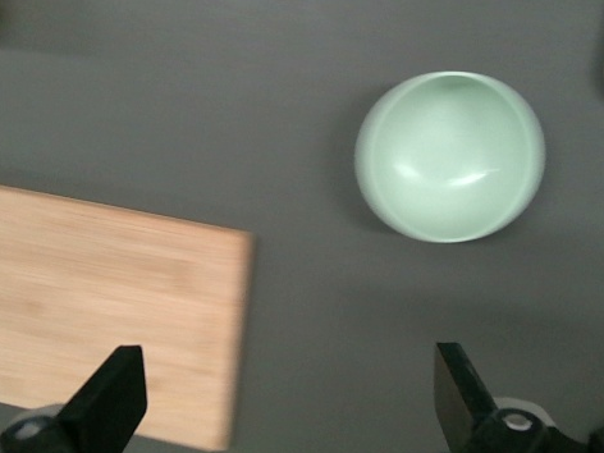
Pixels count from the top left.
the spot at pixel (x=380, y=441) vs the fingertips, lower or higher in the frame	lower
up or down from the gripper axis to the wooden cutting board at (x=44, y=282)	down
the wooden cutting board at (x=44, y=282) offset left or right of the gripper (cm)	27 to the left
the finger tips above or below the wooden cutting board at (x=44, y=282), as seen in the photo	below
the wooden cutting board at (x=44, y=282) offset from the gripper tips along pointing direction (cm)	33
